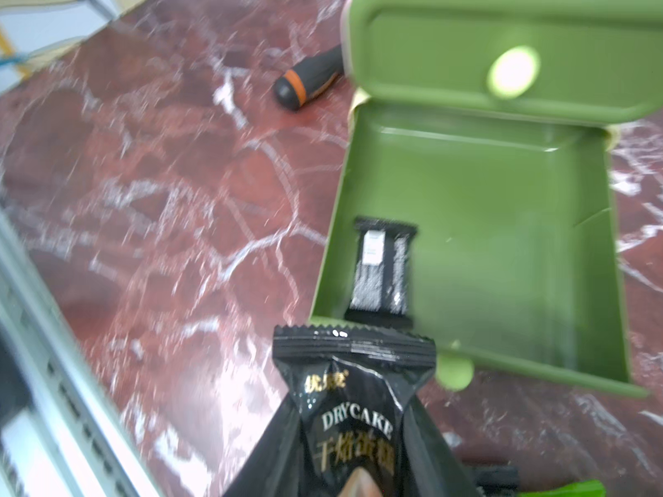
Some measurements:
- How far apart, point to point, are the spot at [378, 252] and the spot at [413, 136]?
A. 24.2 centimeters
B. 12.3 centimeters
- B
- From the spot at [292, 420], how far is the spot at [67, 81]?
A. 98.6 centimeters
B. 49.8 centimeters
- B
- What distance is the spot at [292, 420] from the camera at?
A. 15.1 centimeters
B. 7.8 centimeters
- B
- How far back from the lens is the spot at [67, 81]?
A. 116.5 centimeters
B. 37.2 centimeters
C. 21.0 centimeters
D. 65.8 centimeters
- B
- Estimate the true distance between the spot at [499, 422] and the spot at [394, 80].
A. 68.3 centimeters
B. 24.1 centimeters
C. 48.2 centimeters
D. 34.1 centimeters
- B
